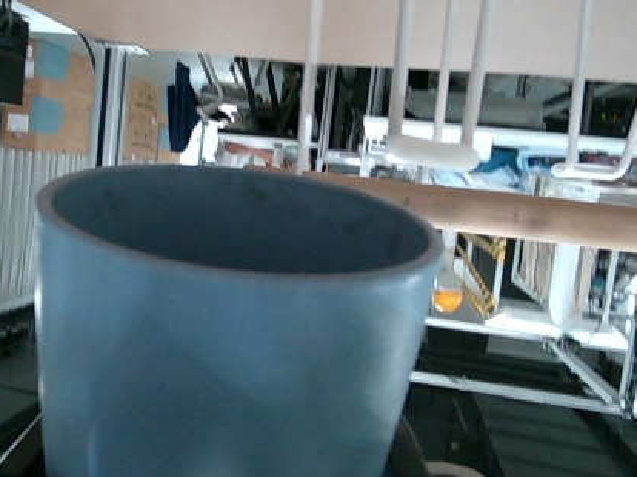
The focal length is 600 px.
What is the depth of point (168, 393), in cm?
10.0
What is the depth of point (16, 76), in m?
0.830
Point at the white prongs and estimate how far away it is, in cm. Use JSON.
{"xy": [433, 148], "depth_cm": 23.3}
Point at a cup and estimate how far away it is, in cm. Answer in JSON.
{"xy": [226, 365], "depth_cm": 9.8}
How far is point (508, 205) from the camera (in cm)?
17.8
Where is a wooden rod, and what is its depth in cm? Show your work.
Pixel: (563, 217)
Endpoints: (524, 239), (528, 196)
Size in pixels = sqrt((528 - 524)^2 + (239 - 196)^2) = 43 px
Actual size: about 1.3 cm
Depth = focal length * actual size / size in pixels = 600 * 1.3 / 43 = 18.1 cm
